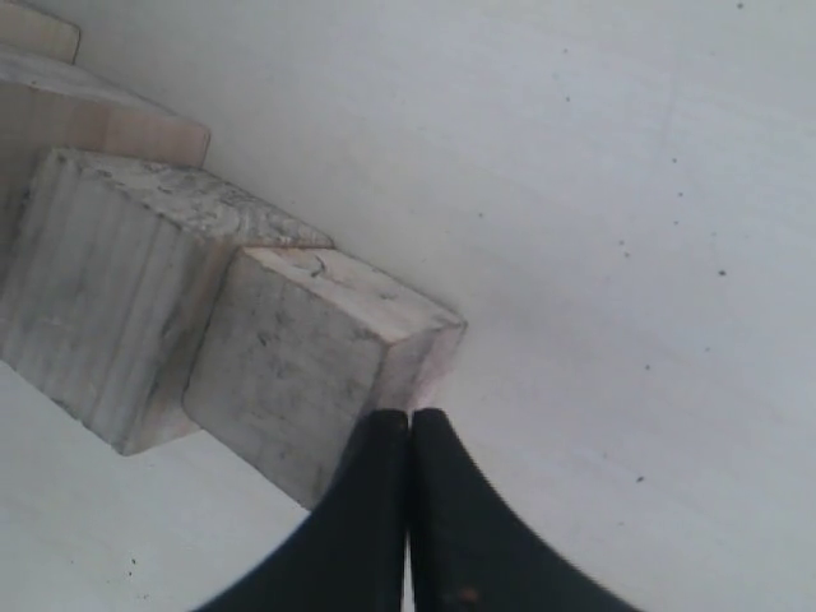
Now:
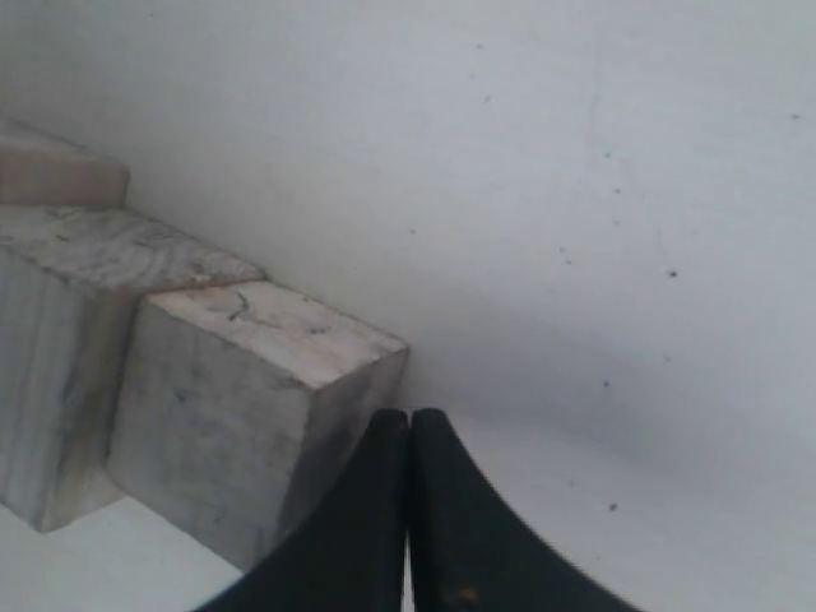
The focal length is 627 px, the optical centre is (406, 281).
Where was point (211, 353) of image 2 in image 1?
[296, 304]
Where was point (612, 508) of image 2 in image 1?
[639, 480]
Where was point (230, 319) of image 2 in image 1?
[312, 276]
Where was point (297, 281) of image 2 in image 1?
[363, 251]
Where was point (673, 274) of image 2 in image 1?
[722, 274]
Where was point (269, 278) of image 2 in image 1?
[337, 248]
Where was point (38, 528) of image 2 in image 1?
[121, 451]
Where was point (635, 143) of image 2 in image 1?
[700, 151]
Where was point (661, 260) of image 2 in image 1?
[713, 260]
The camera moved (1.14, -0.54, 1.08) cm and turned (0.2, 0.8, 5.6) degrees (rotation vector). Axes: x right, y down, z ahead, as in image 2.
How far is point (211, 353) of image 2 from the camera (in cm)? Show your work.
In image 1: (296, 304)
Lens distortion: small
With the camera's turn undone = (296, 304) rotated by (-0.2, -0.8, -5.6) degrees = (290, 317)
Parallax in x = 290 - 211 = 79 px
Pixels from centre = 290 - 406 = -116 px
Depth = (focal length × move right - pixels from centre × move ahead) / parallax = (627 × 1.14 - (-116) × 1.08) / 79 = (714.78 - (-125.28)) / 79 = 840.06 / 79 = 10.6 cm
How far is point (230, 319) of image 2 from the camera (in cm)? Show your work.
In image 1: (312, 276)
Lens distortion: small
With the camera's turn undone = (312, 276) rotated by (-0.2, -0.8, -5.6) degrees = (303, 288)
Parallax in x = 303 - 230 = 73 px
Pixels from centre = 303 - 406 = -103 px
Depth = (focal length × move right - pixels from centre × move ahead) / parallax = (627 × 1.14 - (-103) × 1.08) / 73 = (714.78 - (-111.24)) / 73 = 826.02 / 73 = 11.3 cm
